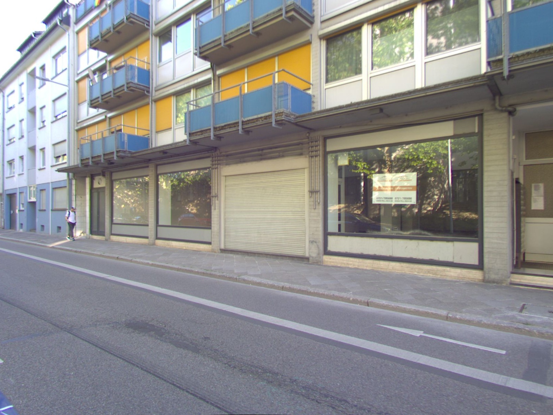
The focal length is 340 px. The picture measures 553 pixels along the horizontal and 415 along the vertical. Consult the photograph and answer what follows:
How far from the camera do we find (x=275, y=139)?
10.2m

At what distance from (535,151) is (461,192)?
1210 cm

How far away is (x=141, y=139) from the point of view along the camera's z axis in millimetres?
13952

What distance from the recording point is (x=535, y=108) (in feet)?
23.0

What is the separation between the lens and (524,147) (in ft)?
28.7

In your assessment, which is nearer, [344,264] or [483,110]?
[483,110]

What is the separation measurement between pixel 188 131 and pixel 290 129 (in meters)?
3.30

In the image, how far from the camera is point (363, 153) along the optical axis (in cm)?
937

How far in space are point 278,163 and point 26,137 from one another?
24.2 m

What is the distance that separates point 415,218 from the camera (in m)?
15.6

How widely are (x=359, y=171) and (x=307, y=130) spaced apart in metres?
7.92

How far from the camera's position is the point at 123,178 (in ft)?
52.1

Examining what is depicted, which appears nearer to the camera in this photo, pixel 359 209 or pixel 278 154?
pixel 278 154

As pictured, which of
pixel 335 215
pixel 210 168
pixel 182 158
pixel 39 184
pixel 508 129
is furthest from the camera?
pixel 39 184

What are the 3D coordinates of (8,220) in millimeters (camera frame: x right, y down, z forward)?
(-23394, 1115, 28491)

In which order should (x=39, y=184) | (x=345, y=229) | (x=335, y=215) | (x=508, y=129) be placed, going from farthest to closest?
(x=39, y=184) → (x=345, y=229) → (x=335, y=215) → (x=508, y=129)

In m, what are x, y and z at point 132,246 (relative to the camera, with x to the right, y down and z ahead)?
(-6.13, 1.63, 14.31)

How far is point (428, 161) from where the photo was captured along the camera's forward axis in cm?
1393

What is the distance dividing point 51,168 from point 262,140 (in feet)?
58.1

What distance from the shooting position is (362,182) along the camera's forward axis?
769 inches

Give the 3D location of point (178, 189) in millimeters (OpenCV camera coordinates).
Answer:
(-5756, -1039, 19920)

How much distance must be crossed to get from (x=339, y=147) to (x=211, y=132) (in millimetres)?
3611

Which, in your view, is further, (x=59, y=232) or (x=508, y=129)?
(x=59, y=232)
